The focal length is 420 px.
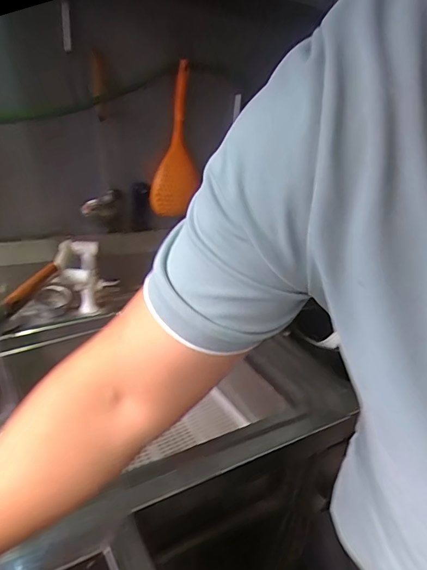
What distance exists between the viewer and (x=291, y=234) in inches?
8.24

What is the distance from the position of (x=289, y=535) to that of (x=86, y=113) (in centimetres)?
112.7

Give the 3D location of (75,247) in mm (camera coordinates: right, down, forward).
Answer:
(-287, -77, 866)

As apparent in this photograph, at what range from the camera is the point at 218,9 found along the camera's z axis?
96.2 cm

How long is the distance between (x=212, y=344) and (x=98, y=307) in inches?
28.63

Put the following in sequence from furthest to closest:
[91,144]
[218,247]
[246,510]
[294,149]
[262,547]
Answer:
[262,547]
[91,144]
[246,510]
[218,247]
[294,149]

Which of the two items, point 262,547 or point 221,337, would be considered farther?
point 262,547

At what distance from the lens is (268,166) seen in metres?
0.20

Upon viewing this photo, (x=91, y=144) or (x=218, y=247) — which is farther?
(x=91, y=144)

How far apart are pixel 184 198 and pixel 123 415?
2.785 ft

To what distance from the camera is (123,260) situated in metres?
0.98

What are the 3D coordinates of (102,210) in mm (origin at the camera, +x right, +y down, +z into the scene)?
(-244, -165, 918)

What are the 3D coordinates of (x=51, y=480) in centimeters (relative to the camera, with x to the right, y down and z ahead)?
(-11.2, 13.6, 28.9)

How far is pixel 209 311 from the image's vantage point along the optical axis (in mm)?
237

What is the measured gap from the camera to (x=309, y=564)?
1.09 meters

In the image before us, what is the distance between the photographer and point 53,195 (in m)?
1.06

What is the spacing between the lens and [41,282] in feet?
2.11

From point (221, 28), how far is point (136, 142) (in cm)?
34.3

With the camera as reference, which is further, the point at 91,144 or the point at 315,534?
the point at 315,534

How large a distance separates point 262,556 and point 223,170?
1.17m

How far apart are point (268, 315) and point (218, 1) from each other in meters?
0.97

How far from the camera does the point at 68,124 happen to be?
0.75 metres

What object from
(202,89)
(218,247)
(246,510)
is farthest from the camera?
(202,89)
